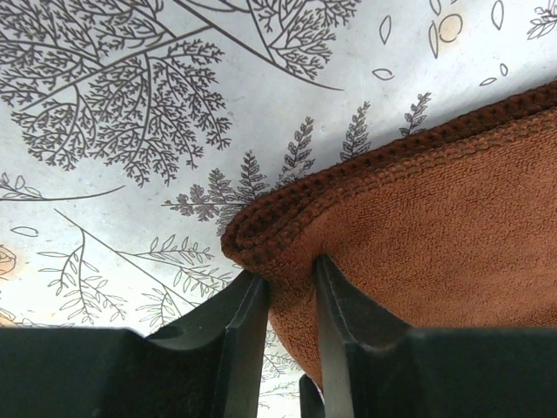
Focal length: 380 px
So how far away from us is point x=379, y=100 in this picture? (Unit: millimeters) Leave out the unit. 113
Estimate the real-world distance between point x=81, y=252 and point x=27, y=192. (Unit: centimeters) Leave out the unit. 2.7
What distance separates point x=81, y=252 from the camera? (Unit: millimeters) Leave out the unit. 131
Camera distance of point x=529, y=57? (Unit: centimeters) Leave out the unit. 11.1
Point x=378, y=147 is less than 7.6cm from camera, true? nope
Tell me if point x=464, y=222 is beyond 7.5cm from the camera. yep
